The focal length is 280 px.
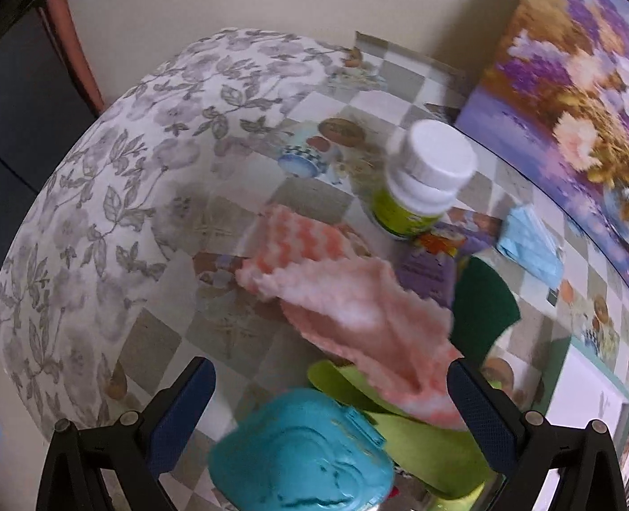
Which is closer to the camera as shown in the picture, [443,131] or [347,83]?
[443,131]

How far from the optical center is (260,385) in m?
0.191

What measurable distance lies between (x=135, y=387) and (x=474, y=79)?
513 millimetres

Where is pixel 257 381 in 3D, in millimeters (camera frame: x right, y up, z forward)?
(-45, -96, 191)

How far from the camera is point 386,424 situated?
0.122 m

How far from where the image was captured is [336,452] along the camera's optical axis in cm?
10.3

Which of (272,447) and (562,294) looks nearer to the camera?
(272,447)

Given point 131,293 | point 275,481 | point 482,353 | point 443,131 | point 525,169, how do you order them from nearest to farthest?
point 275,481 → point 443,131 → point 482,353 → point 131,293 → point 525,169

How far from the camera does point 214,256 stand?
0.738 ft

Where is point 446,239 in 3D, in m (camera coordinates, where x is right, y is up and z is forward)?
(0.104, 0.015, 0.201)

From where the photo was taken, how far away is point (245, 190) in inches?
9.80

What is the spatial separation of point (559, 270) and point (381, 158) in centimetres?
23.0

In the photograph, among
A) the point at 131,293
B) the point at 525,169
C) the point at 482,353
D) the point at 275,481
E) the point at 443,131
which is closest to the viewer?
the point at 275,481

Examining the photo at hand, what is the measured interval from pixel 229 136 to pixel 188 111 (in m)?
0.089

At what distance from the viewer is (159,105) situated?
11.75 inches

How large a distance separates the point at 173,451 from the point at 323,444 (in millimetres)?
70

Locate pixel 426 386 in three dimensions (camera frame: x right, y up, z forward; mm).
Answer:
(51, -60, 109)

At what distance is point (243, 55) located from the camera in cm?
34.3

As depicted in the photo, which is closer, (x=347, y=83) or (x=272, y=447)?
(x=272, y=447)

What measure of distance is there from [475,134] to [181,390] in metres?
0.387

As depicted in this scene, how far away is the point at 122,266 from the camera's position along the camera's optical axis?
0.218 metres

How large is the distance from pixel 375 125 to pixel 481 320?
0.237 m

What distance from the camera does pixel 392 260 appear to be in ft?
0.759
